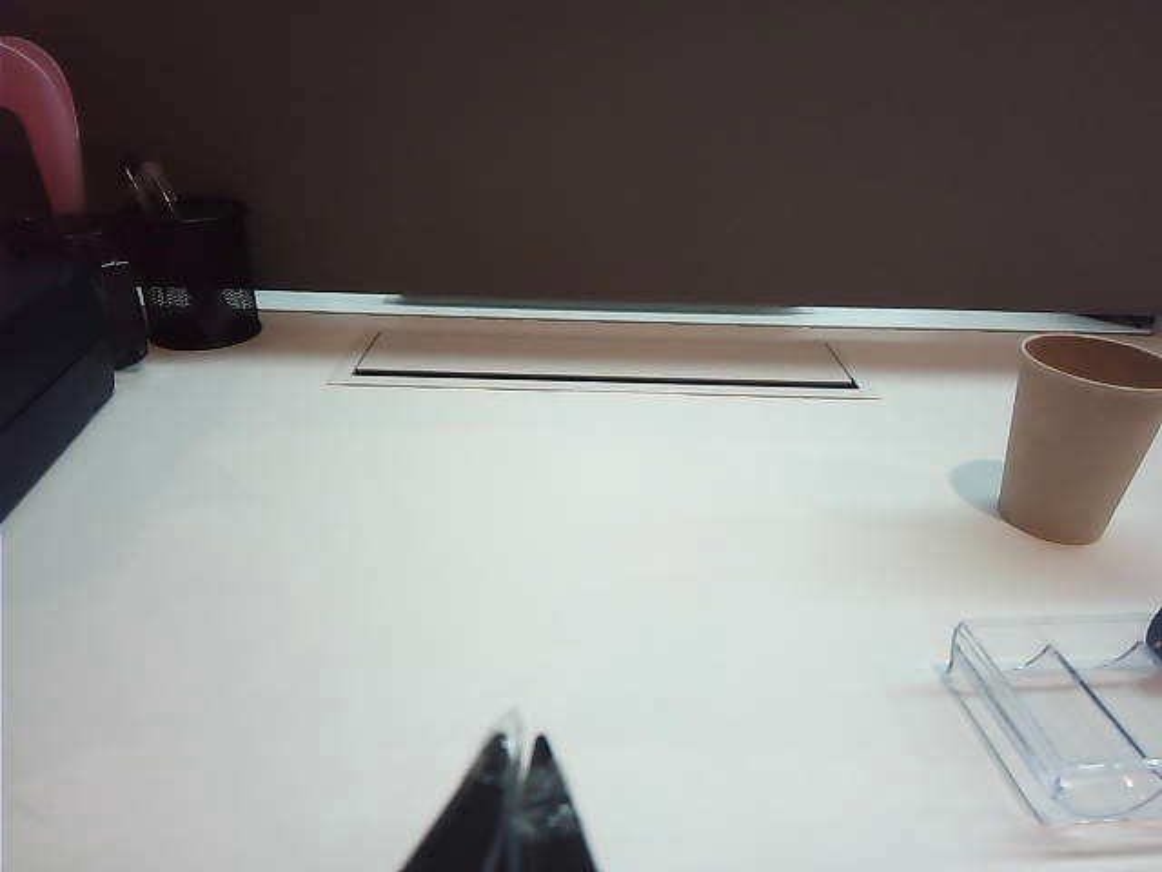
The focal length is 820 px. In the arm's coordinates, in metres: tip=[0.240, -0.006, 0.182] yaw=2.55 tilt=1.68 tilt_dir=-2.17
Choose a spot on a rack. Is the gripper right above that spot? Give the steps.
Rack: pixel (1063, 714)
Going straight down, the gripper lands: below the image
Error right in the image ≈ 0.186 m
Error up in the image ≈ 0.179 m
Image right, in the arm's axes = (cos(yaw), sin(yaw)) = (cos(2.55), sin(2.55)) = (-0.830, 0.558)
Image up, in the arm's axes = (-sin(yaw), cos(yaw)) = (-0.558, -0.830)
Move = error right · image right + error up · image up = 0.186 · (-0.830, 0.558) + 0.179 · (-0.558, -0.830) = (-0.254, -0.045) m
Goal = tip + move = (0.240, -0.006) + (-0.254, -0.045) = (-0.014, -0.051) m
Length of the move = √((-0.254)² + (-0.045)²) = 0.258 m
Lined up (within 0.02 m)? 0.258 ≥ 0.02, so no
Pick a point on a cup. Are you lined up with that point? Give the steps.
Cup: pixel (1081, 436)
Going straight down, the gripper lands: below the image
Error right in the image ≈ 0.238 m
Error up in the image ≈ 0.290 m
Image right, in the arm's axes = (cos(yaw), sin(yaw)) = (cos(2.55), sin(2.55)) = (-0.830, 0.558)
Image up, in the arm's axes = (-sin(yaw), cos(yaw)) = (-0.558, -0.830)
Move = error right · image right + error up · image up = 0.238 · (-0.830, 0.558) + 0.290 · (-0.558, -0.830) = (-0.359, -0.108) m
Goal = tip + move = (0.240, -0.006) + (-0.359, -0.108) = (-0.119, -0.114) m
Length of the move = √((-0.359)² + (-0.108)²) = 0.375 m
Lined up (within 0.02 m)? 0.375 ≥ 0.02, so no
